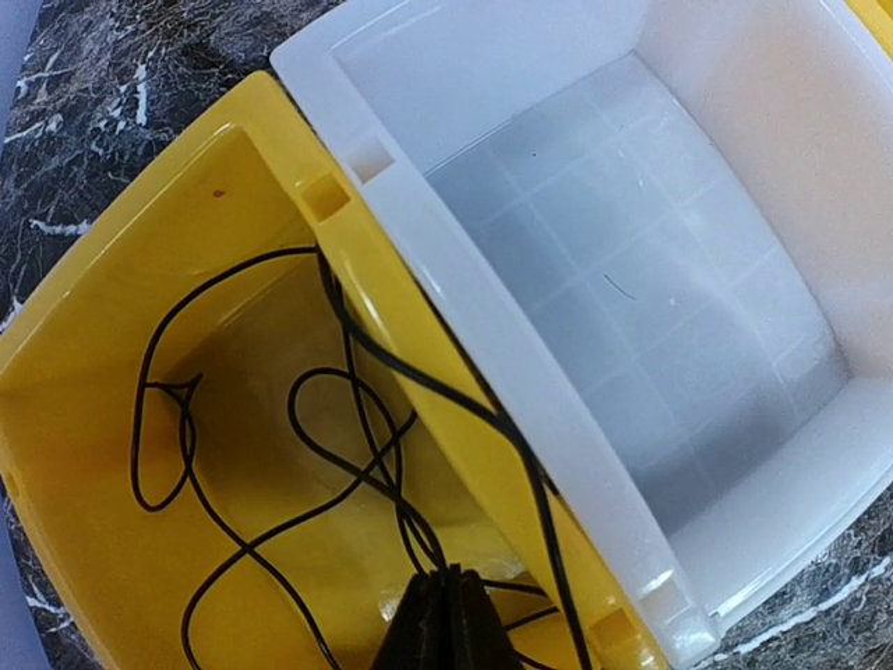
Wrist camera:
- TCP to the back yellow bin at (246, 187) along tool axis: 41 millimetres
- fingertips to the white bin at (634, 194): 128 millimetres
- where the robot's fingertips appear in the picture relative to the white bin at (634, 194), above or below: below
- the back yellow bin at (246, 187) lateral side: left
